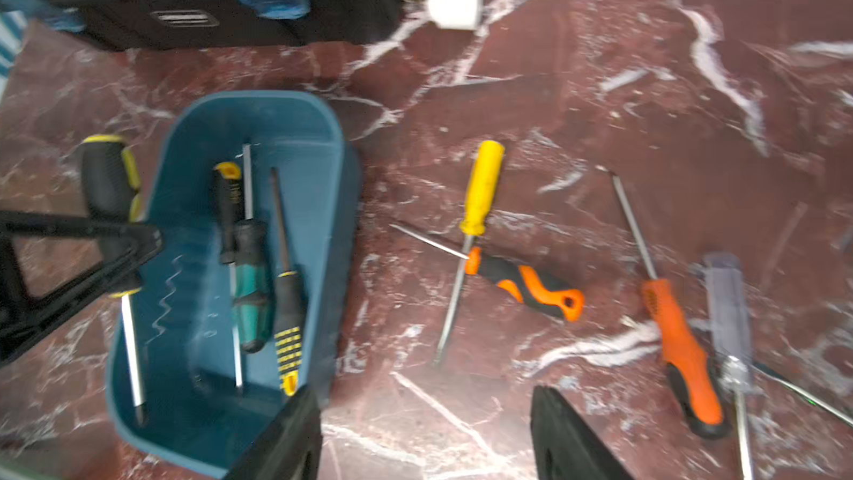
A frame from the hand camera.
In the photo, is the orange-and-black screwdriver @ (690, 374) further right or further left than the yellow screwdriver @ (490, 153)? -> Right
Going from the teal storage box @ (200, 429) to the yellow screwdriver @ (490, 153), what are the camera-frame left/right, up/down and forward/back distances? (in centimetres) No need to be exact. -> Right 21 centimetres; up 19 centimetres; forward 1 centimetre
Advancing 3.7 centimetres: do the gripper fingertips pass the orange-and-black screwdriver @ (690, 374)? -> No
